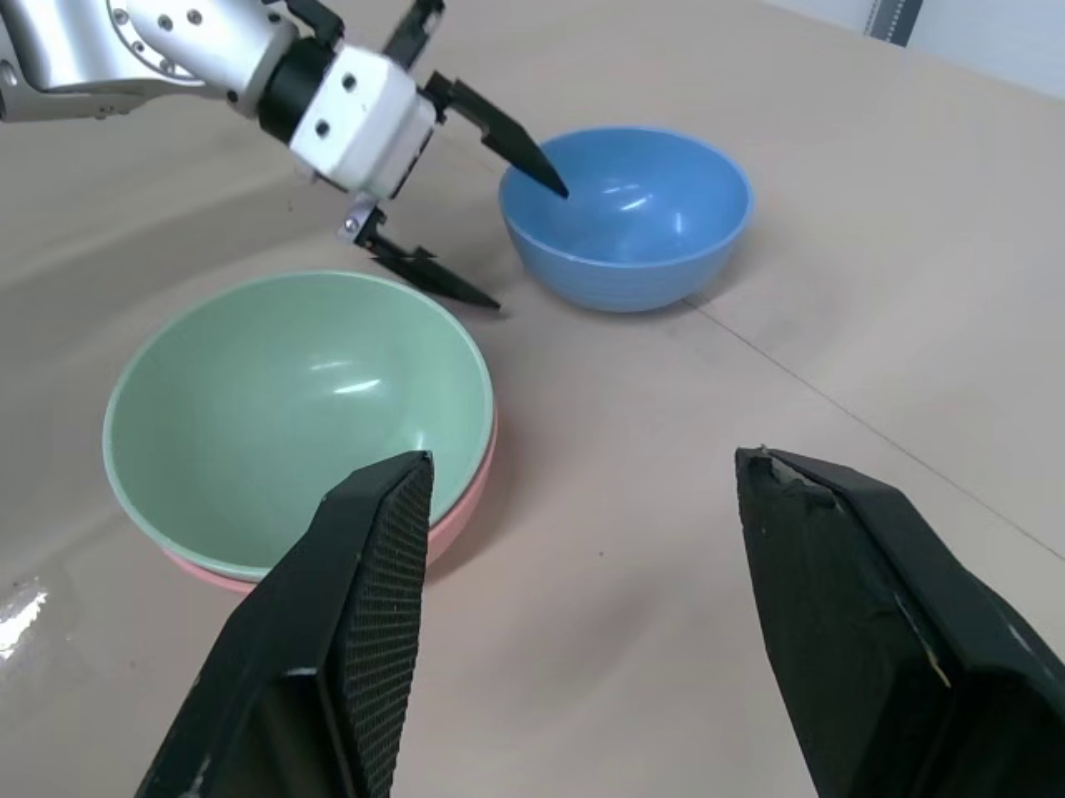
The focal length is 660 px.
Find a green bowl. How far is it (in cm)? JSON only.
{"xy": [305, 378], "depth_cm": 29.0}
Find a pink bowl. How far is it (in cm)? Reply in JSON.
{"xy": [450, 527], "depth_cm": 22.0}
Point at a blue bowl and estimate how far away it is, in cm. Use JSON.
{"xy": [653, 216], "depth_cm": 40.2}
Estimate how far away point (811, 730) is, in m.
0.07
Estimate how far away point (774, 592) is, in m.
0.09
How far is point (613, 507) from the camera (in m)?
0.29
